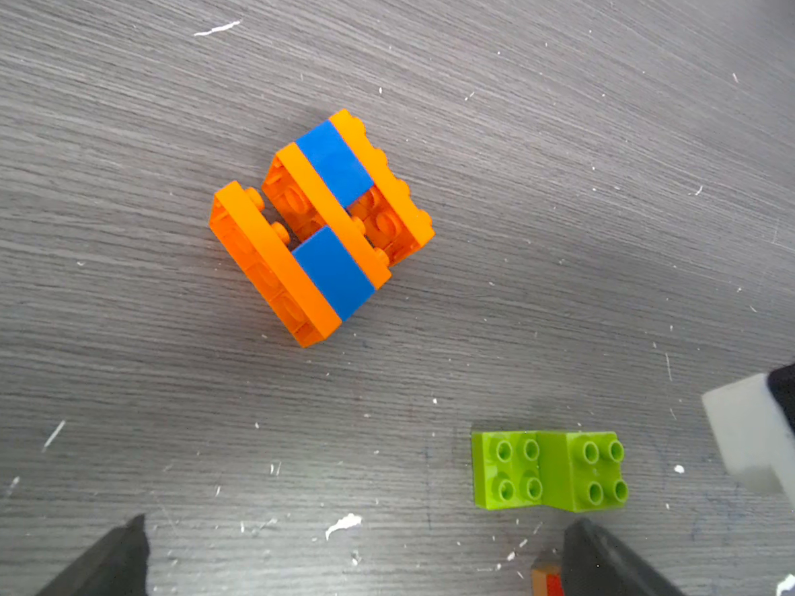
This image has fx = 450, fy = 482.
> dist the lime green brick at (x=558, y=469) to the blue block at (x=325, y=259)? (Unit: cm) Just the number.
14.1
> Which one is more distant from the lens: the blue block at (x=325, y=259) or the lime green brick at (x=558, y=469)?
lime green brick
> Tell me how long the lime green brick at (x=558, y=469) is, end to end. (Unit: cm) Just the number.
6.8
